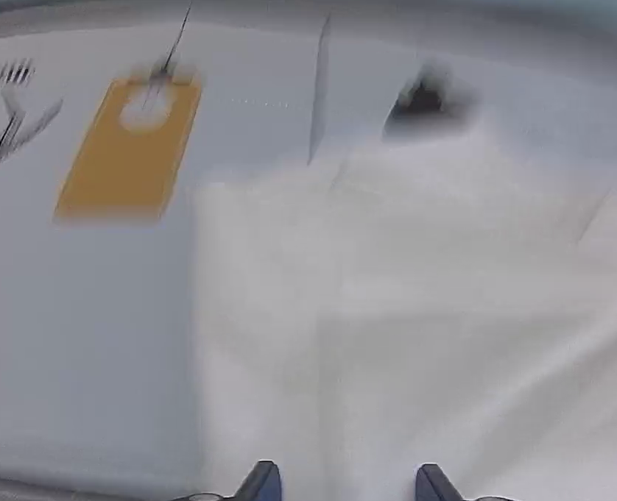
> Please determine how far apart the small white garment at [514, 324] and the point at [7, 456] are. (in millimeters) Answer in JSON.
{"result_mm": 216}
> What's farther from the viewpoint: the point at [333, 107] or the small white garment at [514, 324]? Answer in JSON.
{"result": "point at [333, 107]"}
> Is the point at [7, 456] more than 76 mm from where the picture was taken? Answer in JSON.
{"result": true}
